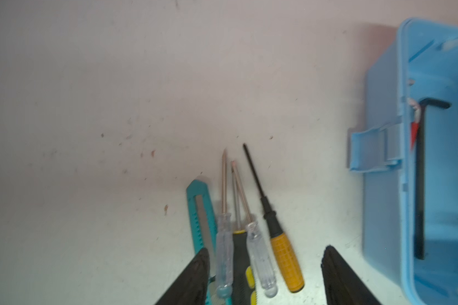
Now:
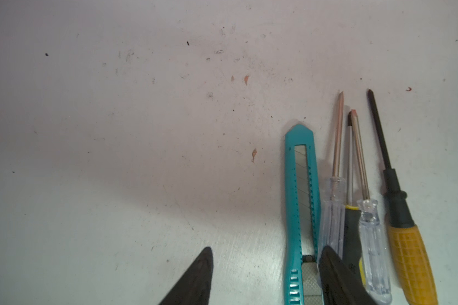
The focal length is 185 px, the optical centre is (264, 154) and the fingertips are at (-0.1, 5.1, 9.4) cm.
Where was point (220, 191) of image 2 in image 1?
[142, 244]
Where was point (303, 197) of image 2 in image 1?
[206, 232]
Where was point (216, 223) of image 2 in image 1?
[142, 271]
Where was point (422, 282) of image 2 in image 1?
[289, 272]
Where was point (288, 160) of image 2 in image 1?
[190, 208]
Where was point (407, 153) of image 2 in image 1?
[277, 182]
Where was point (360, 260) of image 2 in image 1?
[247, 268]
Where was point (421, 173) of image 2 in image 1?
[288, 193]
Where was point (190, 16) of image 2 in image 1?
[102, 114]
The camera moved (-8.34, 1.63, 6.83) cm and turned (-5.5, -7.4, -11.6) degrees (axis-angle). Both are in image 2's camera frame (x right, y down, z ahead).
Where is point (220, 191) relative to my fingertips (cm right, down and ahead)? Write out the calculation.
Match in image 1: (142, 244)
Lens distortion: small
Without the rotation = (142, 244) rotated by (5.5, 7.4, 11.6) degrees = (165, 196)
Disparity in x = 165 − 220 = -55 px
Pixels from centre = 165 − 264 = -99 px
Depth = (focal length × move right − pixels from centre × move ahead) ÷ disparity = (185 × (-8.34) − (-99) × 6.83) ÷ (-55) = (-1542.9 − (-676.17)) ÷ (-55) = -866.73 ÷ (-55) = 15.8 cm
Right of the camera ≈ -3.7 cm
Down from the camera ≈ 2.9 cm
From the fingertips = (right, down, depth) − fingertips = (-3.7, 2.9, 15.8) − (-0.1, 5.1, 9.4) = (-3.6, -2.2, 6.4) cm
Between the fingers? no
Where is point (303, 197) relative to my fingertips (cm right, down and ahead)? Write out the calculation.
Match in image 1: (206, 232)
Lens distortion: small
Without the rotation = (206, 232) rotated by (5.5, 7.4, 11.6) degrees = (221, 200)
Disparity in x = 221 − 303 = -82 px
Pixels from centre = 221 − 264 = -43 px
Depth = (focal length × move right − pixels from centre × move ahead) ÷ disparity = (185 × (-8.34) − (-43) × 6.83) ÷ (-82) = (-1542.9 − (-293.69)) ÷ (-82) = -1249.21 ÷ (-82) = 15.2 cm
Right of the camera ≈ 3.2 cm
Down from the camera ≈ 3.3 cm
From the fingertips = (right, down, depth) − fingertips = (3.2, 3.3, 15.2) − (-0.1, 5.1, 9.4) = (3.3, -1.8, 5.8) cm
Between the fingers? no
